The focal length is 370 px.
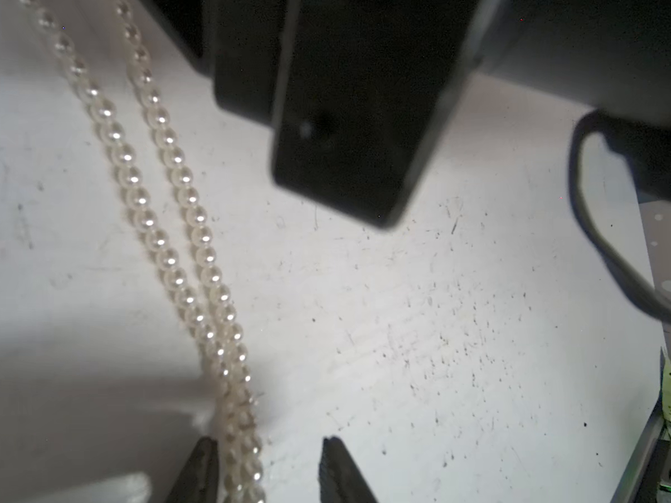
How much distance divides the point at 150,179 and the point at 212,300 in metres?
0.035

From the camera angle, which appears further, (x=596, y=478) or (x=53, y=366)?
(x=596, y=478)

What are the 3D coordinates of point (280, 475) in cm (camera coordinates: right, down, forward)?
(-1.7, 6.2, 11.1)

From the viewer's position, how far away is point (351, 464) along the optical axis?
0.086m

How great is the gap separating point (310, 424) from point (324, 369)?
1.7 cm

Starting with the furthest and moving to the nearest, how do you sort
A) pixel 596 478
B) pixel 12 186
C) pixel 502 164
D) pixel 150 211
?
pixel 596 478 > pixel 502 164 > pixel 150 211 > pixel 12 186

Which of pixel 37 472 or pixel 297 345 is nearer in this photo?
pixel 37 472

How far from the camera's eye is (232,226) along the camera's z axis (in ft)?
0.353

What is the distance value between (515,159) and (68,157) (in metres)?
0.274

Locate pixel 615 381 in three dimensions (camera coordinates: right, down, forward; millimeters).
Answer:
(240, 107, 387)

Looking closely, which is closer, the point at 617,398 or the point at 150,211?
the point at 150,211

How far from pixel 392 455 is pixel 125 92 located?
0.479 ft

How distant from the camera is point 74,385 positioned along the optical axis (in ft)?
0.240

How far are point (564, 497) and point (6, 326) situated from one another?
0.312 m

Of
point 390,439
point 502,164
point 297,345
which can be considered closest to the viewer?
point 297,345

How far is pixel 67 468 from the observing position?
0.071m

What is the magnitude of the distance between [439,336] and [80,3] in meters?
0.175

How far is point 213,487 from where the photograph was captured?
0.087 metres

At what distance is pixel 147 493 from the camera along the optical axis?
83mm

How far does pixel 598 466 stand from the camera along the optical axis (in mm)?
321

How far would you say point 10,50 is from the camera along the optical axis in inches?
2.71

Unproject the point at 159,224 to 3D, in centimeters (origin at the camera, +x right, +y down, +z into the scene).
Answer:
(-4.6, -0.7, 9.1)

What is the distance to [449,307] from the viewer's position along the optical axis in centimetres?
19.2
